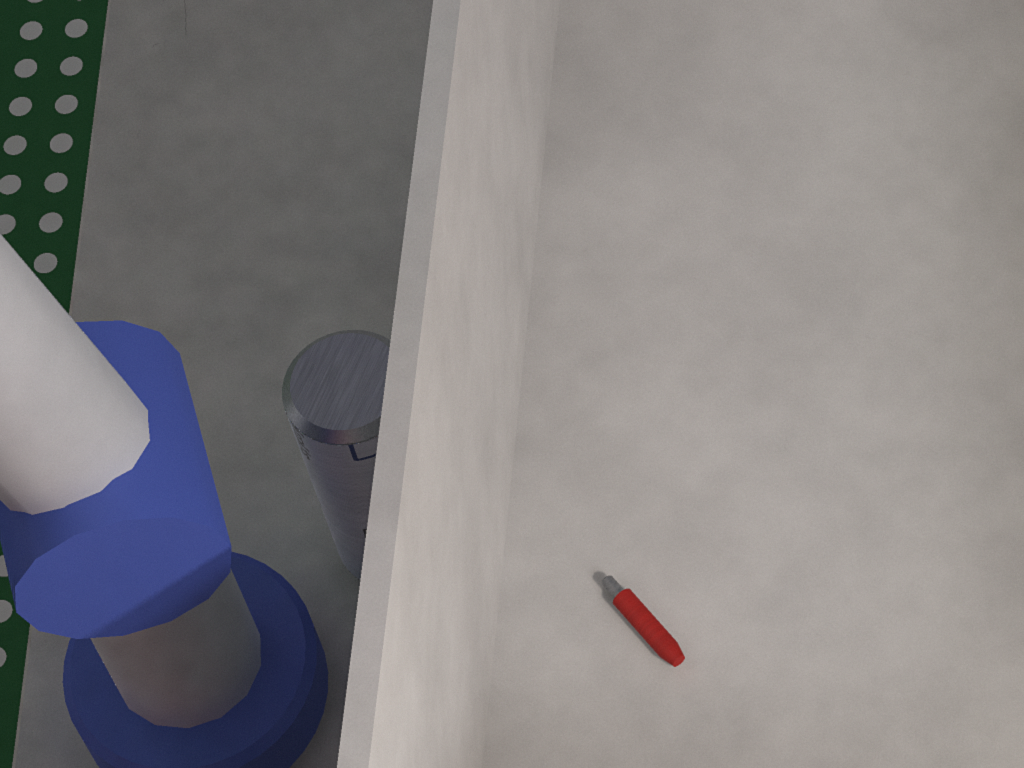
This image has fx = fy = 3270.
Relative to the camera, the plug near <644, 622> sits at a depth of 1.4m.
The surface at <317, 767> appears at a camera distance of 1.4m.
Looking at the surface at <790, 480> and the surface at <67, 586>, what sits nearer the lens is the surface at <67, 586>.
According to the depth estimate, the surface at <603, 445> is 1.4m from the camera.
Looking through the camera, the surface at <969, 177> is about 1.5m away.
